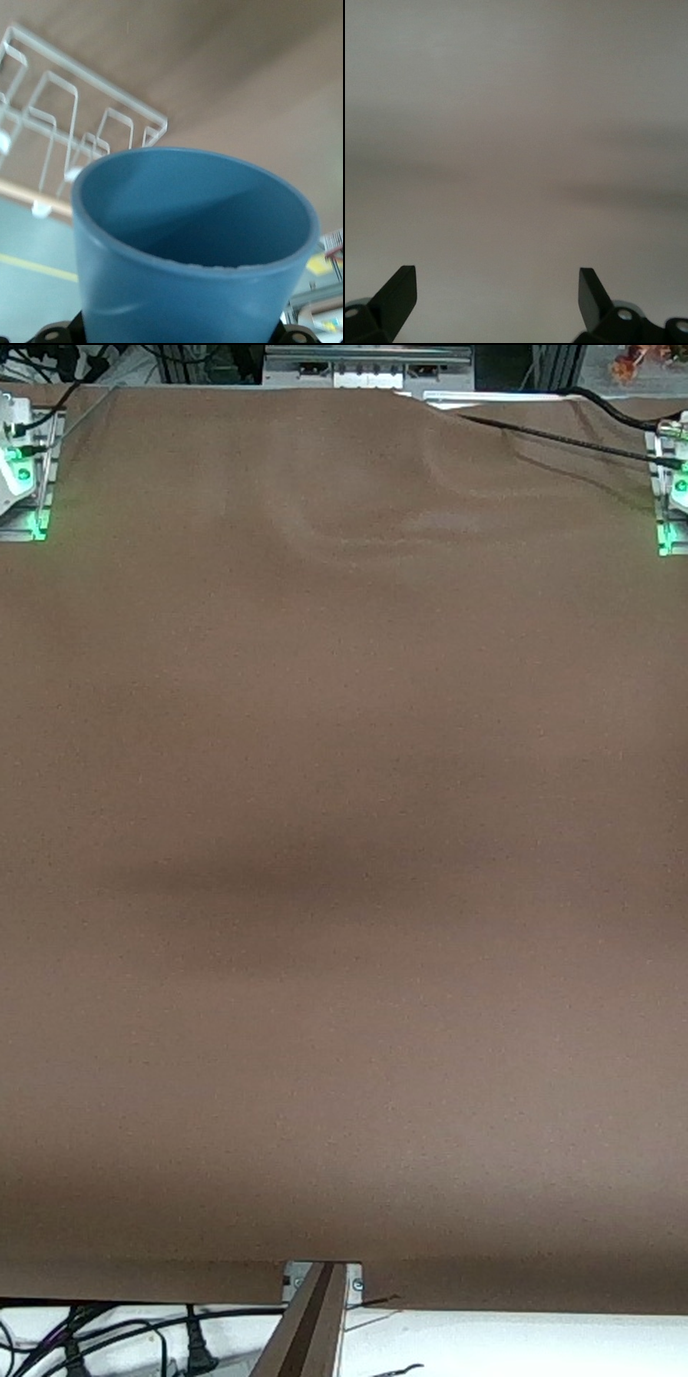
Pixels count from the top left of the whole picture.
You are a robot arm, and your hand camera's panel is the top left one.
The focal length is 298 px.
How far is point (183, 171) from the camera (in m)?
0.156
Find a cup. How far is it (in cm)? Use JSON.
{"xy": [190, 253], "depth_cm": 18.4}
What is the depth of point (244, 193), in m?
0.163
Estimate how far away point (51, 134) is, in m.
0.465
